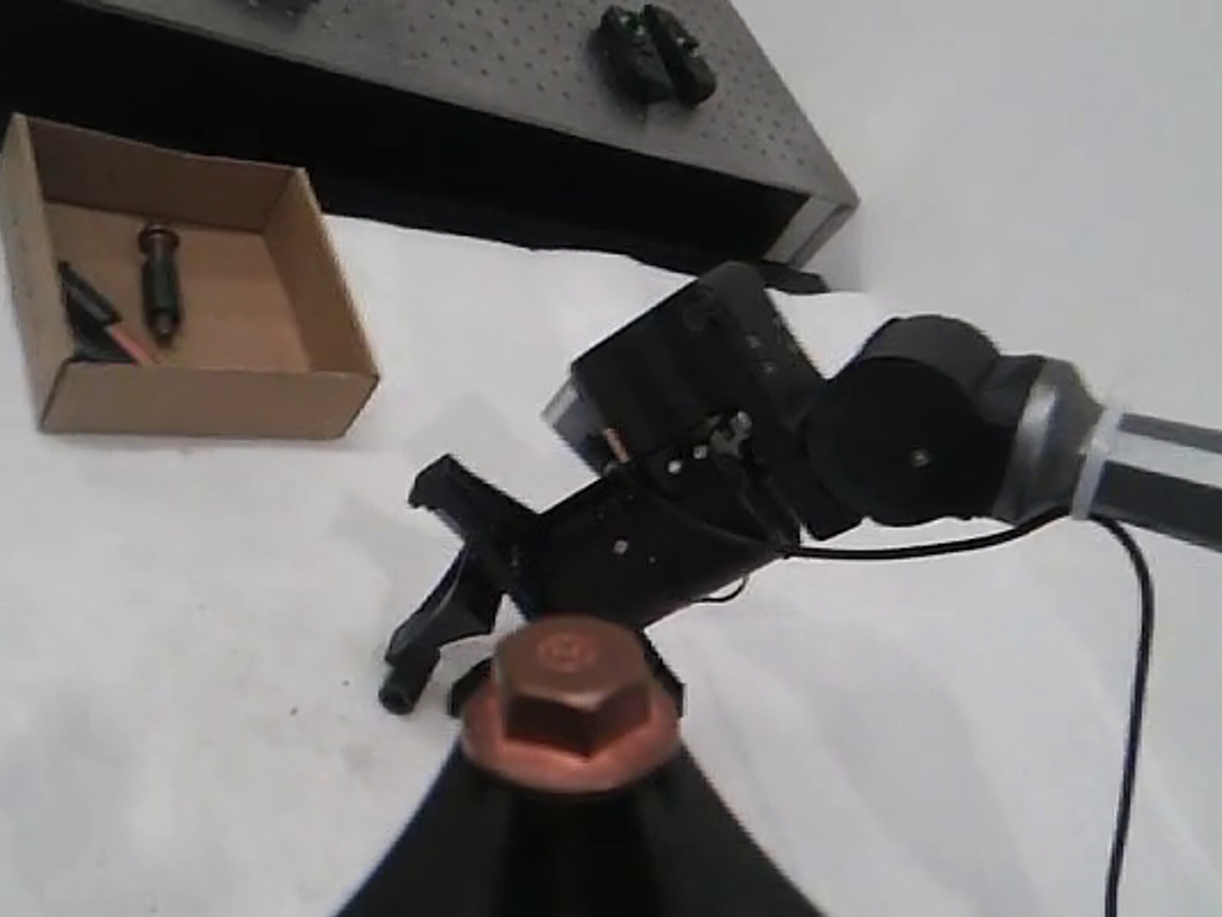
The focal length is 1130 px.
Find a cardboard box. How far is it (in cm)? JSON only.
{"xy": [60, 193], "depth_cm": 57.8}
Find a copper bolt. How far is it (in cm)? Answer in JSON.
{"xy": [569, 716], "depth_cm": 9.7}
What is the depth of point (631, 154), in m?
0.852
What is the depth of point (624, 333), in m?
0.391
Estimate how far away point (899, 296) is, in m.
1.003
